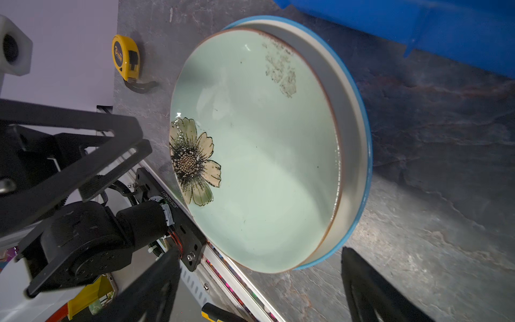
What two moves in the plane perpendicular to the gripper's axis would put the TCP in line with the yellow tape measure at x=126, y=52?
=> left: 20.6 cm and up: 9.4 cm
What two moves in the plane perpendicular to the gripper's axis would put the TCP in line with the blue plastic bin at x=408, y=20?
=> right: 7.0 cm and up: 10.2 cm
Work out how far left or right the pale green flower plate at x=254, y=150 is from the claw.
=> left: 0.3 cm
